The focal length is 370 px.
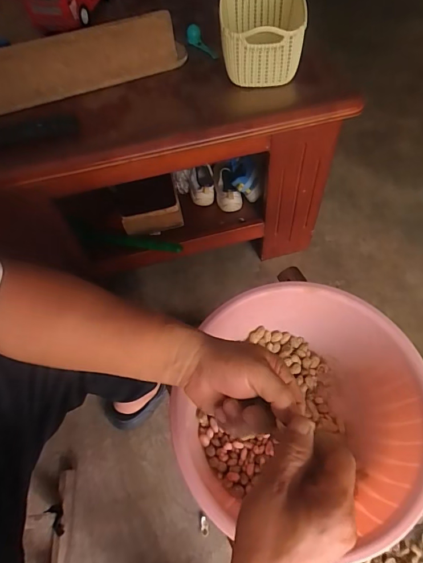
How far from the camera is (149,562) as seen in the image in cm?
70.0

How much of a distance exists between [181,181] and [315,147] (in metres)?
0.347

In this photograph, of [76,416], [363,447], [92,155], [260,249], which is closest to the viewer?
[363,447]

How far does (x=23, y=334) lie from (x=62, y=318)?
42 millimetres

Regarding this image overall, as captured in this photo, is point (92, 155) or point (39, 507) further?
point (39, 507)

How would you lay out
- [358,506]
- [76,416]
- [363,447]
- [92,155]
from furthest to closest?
[76,416], [92,155], [363,447], [358,506]

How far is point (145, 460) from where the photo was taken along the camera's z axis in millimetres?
787

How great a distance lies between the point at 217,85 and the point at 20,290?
490mm

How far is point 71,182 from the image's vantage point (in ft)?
2.001

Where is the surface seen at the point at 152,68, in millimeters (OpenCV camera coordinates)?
(-105, -383, 650)

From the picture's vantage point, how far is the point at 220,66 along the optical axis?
659 mm

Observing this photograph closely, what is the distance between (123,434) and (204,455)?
394mm

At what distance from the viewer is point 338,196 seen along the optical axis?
3.446 ft

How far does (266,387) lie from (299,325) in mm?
232

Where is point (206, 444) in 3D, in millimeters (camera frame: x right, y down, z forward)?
(-6, 203, 478)

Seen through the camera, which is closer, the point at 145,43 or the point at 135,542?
the point at 145,43

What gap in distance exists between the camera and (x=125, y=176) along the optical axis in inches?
24.54

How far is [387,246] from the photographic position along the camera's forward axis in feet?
3.206

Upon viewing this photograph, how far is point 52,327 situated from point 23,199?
1.102 ft

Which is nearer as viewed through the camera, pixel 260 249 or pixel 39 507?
pixel 39 507

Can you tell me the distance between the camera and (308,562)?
0.842 feet

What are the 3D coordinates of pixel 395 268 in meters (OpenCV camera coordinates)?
(0.486, -0.037, 0.951)

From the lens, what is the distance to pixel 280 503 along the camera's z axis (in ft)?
0.890
